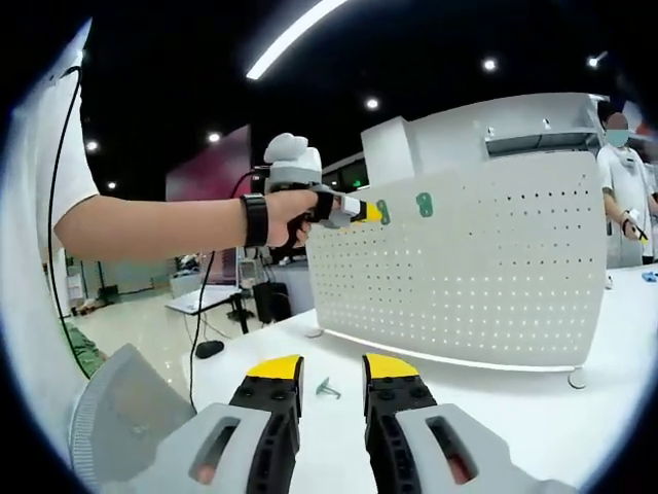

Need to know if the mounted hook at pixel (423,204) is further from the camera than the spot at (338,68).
No.
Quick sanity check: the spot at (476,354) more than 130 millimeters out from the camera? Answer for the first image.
Yes.
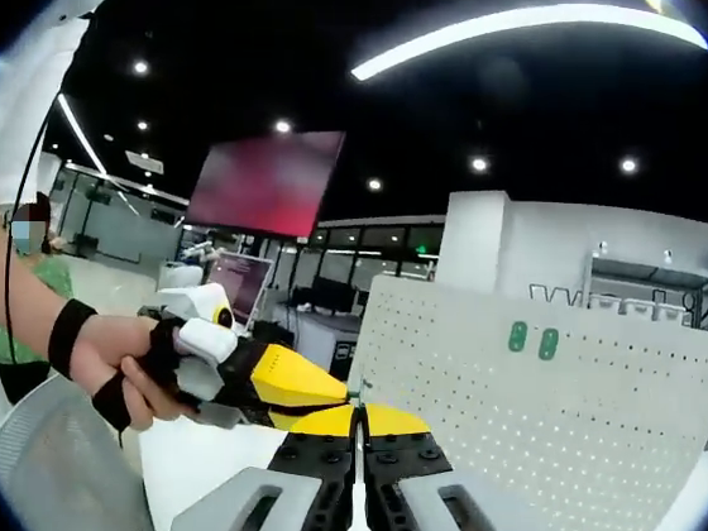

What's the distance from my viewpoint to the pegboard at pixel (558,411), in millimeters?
240
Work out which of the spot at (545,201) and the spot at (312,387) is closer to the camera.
spot at (312,387)
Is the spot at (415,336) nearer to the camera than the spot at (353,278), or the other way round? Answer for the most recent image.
spot at (415,336)
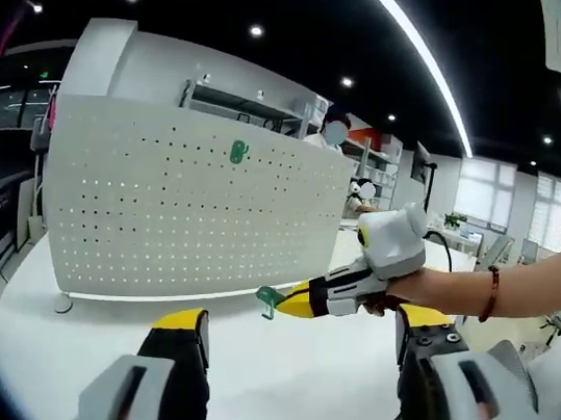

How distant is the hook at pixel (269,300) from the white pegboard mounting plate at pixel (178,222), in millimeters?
229
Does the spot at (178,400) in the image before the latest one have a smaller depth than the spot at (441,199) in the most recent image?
Yes.
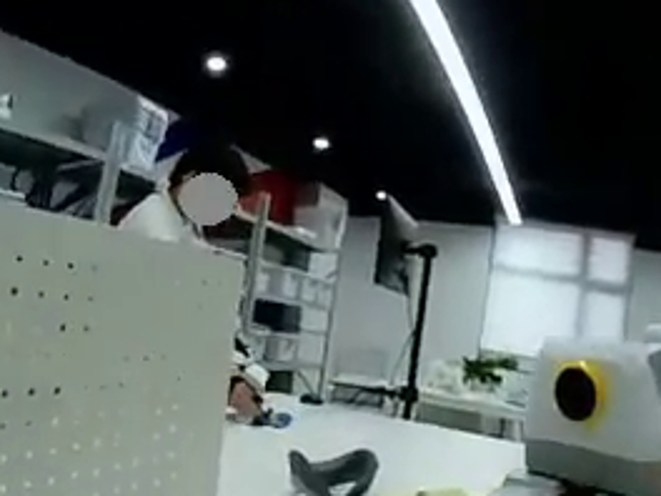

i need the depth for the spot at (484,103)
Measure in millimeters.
3177
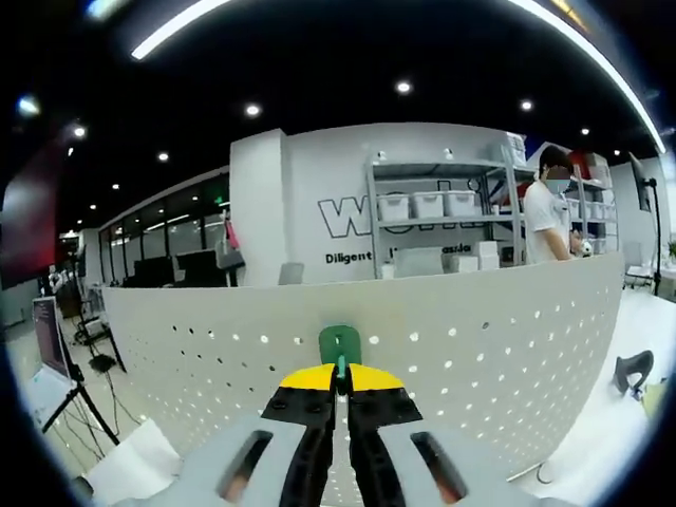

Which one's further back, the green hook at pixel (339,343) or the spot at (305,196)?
spot at (305,196)
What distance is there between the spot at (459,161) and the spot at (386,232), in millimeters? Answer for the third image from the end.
6068
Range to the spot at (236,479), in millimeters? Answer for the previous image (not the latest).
918
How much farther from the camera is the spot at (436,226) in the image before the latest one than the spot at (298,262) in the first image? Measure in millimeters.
3291
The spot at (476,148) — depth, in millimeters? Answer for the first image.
2026
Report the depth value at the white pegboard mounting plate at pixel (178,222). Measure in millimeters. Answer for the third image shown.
373
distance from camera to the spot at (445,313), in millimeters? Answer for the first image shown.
359
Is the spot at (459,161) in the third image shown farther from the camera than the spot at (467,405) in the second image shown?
Yes.
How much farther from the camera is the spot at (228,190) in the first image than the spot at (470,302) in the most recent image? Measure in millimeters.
609
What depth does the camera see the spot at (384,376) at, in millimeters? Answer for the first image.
82
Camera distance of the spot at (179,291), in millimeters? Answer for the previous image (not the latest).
513
